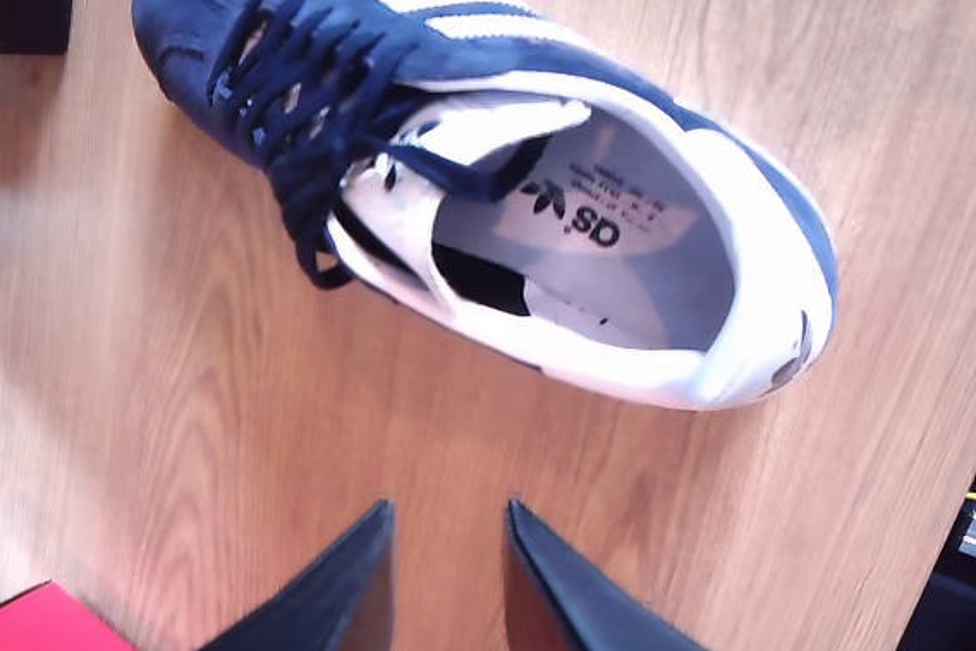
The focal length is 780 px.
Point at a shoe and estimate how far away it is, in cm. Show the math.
Position in the image: (488, 172)
Endpoints: (389, 295), (566, 30)
Size in the image = √((566 - 389)² + (295 - 30)²) = 319 px
Physical size ≈ 8.6 cm
Depth = focal length × physical size / size in the image = 780 × 8.6 / 319 = 21.0 cm
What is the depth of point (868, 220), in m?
0.237
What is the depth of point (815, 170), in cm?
24.1
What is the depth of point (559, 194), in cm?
25.0
